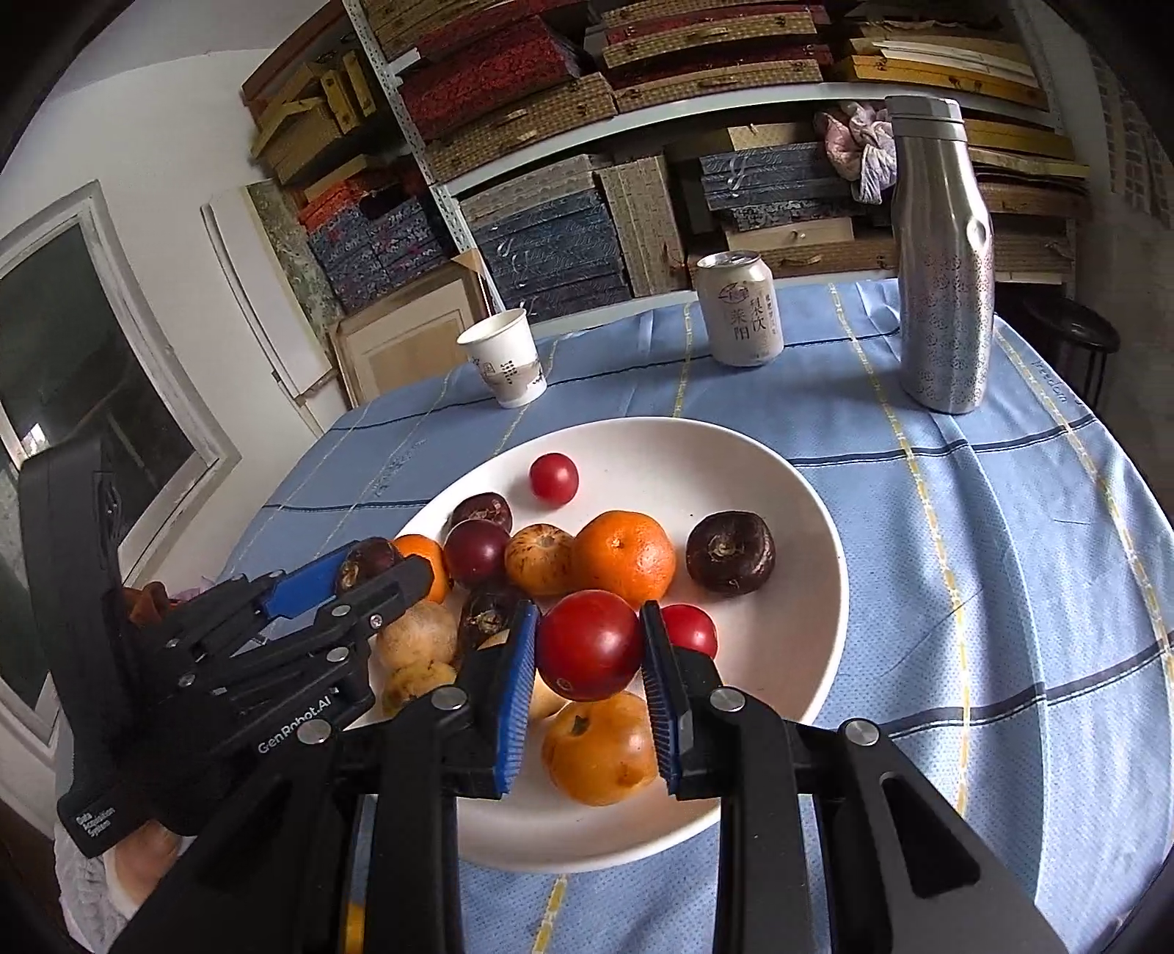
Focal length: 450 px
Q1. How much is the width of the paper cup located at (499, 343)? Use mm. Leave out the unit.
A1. 60

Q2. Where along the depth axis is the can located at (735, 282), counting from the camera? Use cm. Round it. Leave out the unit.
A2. 30

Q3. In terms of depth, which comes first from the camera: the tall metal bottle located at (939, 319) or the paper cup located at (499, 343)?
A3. tall metal bottle

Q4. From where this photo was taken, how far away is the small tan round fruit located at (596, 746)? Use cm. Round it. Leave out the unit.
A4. 13

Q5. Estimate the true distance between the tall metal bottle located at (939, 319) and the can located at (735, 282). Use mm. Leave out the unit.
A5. 156

